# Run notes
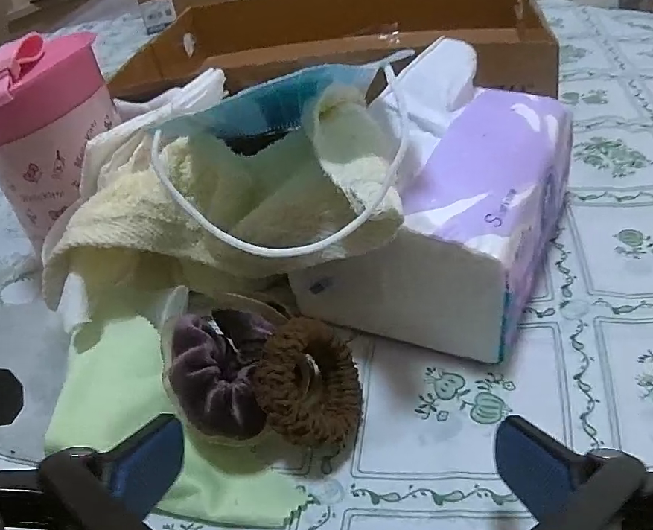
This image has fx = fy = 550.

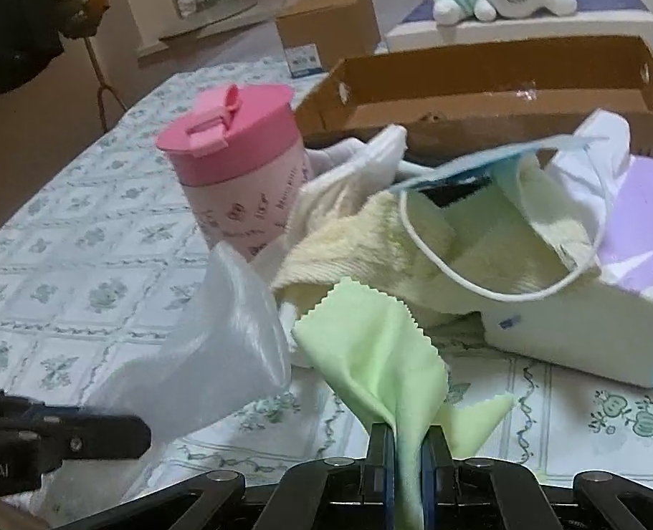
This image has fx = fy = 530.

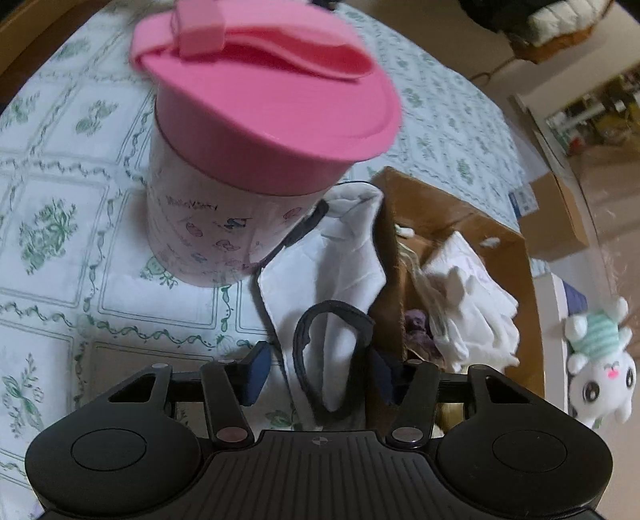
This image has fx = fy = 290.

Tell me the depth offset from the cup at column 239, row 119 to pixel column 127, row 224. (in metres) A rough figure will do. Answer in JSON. {"answer_m": 0.10}
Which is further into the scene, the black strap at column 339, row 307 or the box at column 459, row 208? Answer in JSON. {"answer": "box"}
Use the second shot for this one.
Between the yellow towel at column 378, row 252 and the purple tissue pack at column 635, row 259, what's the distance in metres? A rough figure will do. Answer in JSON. {"answer_m": 0.13}
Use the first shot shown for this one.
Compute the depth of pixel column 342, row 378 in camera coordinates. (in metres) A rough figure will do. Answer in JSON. {"answer_m": 0.21}
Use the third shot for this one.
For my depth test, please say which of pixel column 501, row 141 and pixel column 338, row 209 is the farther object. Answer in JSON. {"answer": "pixel column 501, row 141"}
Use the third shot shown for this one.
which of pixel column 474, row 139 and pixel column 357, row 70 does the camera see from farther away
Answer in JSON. {"answer": "pixel column 474, row 139"}
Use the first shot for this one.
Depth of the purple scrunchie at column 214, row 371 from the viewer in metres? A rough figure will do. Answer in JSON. {"answer_m": 0.20}
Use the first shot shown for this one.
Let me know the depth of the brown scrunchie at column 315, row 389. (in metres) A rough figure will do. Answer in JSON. {"answer_m": 0.20}
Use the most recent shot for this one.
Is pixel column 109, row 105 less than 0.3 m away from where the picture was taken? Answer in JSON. {"answer": true}
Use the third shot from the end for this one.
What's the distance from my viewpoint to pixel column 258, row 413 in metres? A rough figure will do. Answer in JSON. {"answer_m": 0.20}
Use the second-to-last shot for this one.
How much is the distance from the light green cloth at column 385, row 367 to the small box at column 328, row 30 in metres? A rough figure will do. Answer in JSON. {"answer_m": 0.72}
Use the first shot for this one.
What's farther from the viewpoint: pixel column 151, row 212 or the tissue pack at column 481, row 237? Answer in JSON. {"answer": "pixel column 151, row 212"}
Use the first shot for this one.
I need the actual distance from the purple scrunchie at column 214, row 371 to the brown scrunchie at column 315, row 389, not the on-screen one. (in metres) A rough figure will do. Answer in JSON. {"answer_m": 0.04}
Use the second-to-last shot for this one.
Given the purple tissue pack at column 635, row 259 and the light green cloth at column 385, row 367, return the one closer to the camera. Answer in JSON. {"answer": "light green cloth"}
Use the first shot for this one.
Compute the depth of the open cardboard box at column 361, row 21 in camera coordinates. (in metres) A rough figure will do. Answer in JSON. {"answer_m": 0.53}
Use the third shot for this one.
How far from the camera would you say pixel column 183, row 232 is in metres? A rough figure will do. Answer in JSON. {"answer_m": 0.11}
